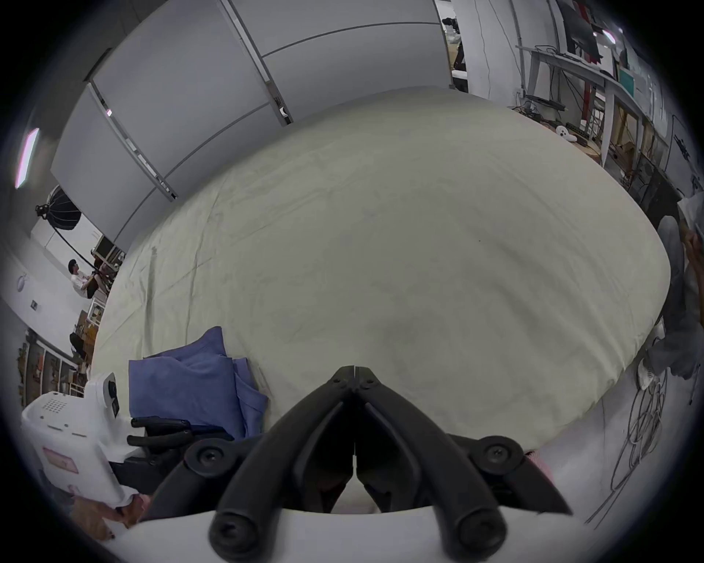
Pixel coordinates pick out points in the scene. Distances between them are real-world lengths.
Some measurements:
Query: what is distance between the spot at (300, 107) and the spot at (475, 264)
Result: The segment joining the spot at (300, 107) and the spot at (475, 264) has a length of 138.0 centimeters.
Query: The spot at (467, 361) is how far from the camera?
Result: The estimated depth of the spot at (467, 361) from the camera is 14.7 centimeters.
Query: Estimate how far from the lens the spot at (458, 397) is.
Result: From the viewpoint of this photo, the spot at (458, 397) is 13.5 centimeters away.
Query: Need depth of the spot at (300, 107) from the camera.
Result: Measured from the camera, the spot at (300, 107) is 96.3 centimeters away.
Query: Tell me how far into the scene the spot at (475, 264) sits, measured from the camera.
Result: Along the camera's viewing axis, the spot at (475, 264) is 18.5 centimeters out.
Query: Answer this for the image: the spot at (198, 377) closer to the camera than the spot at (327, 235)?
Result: yes
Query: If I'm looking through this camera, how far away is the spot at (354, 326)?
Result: The spot at (354, 326) is at a depth of 19.3 centimeters.
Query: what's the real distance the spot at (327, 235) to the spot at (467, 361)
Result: The real-world distance between the spot at (327, 235) and the spot at (467, 361) is approximately 21.1 centimeters.
